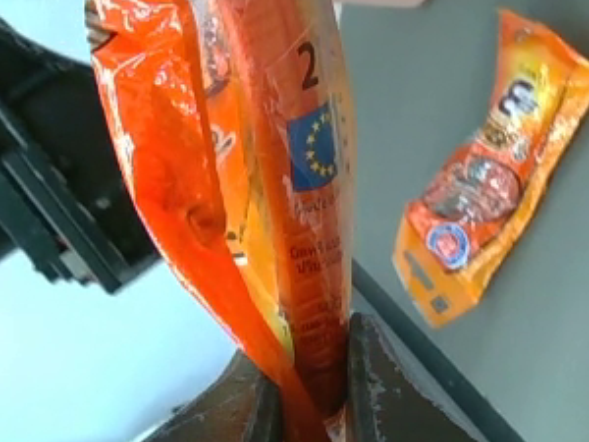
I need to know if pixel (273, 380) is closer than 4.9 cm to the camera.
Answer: No.
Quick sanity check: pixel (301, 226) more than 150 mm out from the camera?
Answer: No.
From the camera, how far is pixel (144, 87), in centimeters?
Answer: 9.8 cm.
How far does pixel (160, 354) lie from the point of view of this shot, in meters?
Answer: 0.797 m.
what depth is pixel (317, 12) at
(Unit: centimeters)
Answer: 10.5 cm.
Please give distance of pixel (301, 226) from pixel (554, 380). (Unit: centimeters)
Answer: 31.1 cm.
